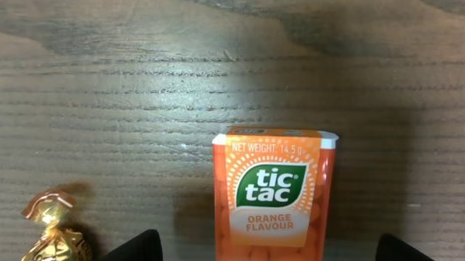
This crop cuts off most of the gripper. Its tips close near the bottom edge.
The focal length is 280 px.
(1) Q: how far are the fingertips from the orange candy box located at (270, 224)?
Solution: 16 mm
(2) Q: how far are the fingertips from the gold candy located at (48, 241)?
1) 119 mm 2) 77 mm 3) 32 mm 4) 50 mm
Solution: 2) 77 mm
